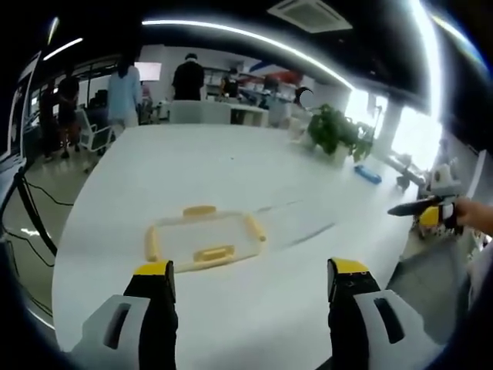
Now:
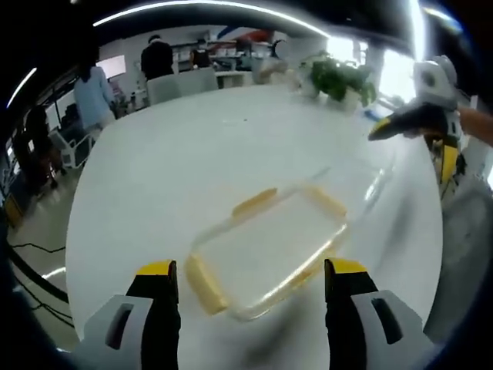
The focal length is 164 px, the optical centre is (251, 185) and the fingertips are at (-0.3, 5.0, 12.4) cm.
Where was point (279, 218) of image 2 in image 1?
[211, 227]
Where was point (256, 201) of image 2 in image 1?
[198, 212]
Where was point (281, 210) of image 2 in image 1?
[216, 223]
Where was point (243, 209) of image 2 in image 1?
[190, 214]
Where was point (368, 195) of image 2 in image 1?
[301, 233]
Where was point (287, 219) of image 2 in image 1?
[217, 230]
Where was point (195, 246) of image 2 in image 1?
[154, 225]
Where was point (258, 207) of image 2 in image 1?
[200, 217]
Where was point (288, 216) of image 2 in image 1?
[218, 228]
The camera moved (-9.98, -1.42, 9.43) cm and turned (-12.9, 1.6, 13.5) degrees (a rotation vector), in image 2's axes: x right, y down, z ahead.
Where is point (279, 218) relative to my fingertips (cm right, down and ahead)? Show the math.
Match in image 1: (211, 227)
Lens distortion: small
With the camera's turn undone = (211, 227) rotated by (12.9, -1.6, -13.5) degrees = (214, 198)
Parallax in x = 214 - 279 = -65 px
Pixels from centre = 214 - 251 = -37 px
Depth = (focal length · move right - pixels from centre · move ahead) / parallax = (164 · (-9.98) - (-37) · 9.43) / (-65) = (-1636.72 - (-348.91)) / (-65) = -1287.81 / (-65) = 19.8 cm
Right of the camera = (x - centre x) · depth / focal length = (279 - 251) · 19.8 / 164 = 3.4 cm
Down from the camera = (y - centre y) · depth / focal length = (218 - 185) · 19.8 / 164 = 4.0 cm
From the fingertips = (right, down, depth) - fingertips = (3.4, 4.0, 19.8) - (-0.3, 5.0, 12.4) = (3.7, -1.0, 7.4) cm
Would closing now pinch that exact spot? no
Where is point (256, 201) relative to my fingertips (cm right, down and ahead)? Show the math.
Match in image 1: (198, 212)
Lens distortion: small
With the camera's turn undone = (198, 212) rotated by (12.9, -1.6, -13.5) degrees = (197, 187)
Parallax in x = 197 - 256 = -59 px
Pixels from centre = 197 - 251 = -54 px
Depth = (focal length · move right - pixels from centre · move ahead) / parallax = (164 · (-9.98) - (-54) · 9.43) / (-59) = (-1636.72 - (-509.22)) / (-59) = -1127.5 / (-59) = 19.1 cm
Right of the camera = (x - centre x) · depth / focal length = (256 - 251) · 19.1 / 164 = 0.6 cm
Down from the camera = (y - centre y) · depth / focal length = (201 - 185) · 19.1 / 164 = 1.9 cm
From the fingertips = (right, down, depth) - fingertips = (0.6, 1.9, 19.1) - (-0.3, 5.0, 12.4) = (0.9, -3.1, 6.7) cm
Would closing now pinch that exact spot? no
